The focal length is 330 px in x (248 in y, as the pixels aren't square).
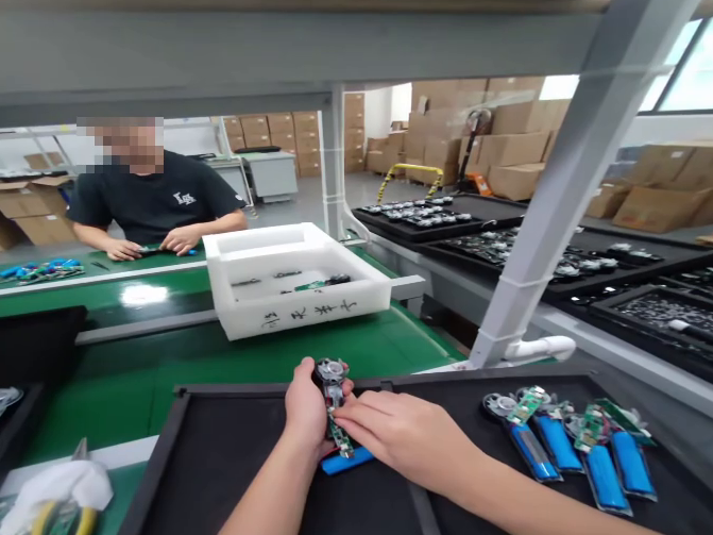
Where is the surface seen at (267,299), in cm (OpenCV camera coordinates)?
(-15.7, 7.5, 56.7)

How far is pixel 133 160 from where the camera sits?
1.027m

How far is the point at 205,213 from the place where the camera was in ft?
3.865

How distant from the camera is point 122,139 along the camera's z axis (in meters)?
0.999

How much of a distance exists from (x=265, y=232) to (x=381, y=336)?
56.4 cm

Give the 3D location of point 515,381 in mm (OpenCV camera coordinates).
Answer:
(214, 204, 443)

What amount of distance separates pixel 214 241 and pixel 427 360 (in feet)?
2.204

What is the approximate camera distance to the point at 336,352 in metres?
0.600

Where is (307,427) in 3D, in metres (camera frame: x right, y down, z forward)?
(-0.048, 0.212, 0.299)

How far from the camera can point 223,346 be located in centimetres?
59.6

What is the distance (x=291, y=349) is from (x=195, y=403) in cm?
23.8

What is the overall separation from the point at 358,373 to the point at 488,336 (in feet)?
0.734

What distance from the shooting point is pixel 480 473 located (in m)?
0.244

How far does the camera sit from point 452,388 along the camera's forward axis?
0.426 metres

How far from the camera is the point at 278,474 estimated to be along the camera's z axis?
25.3cm

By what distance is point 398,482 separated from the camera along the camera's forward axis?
0.287 metres

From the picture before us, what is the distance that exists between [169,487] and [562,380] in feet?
1.650
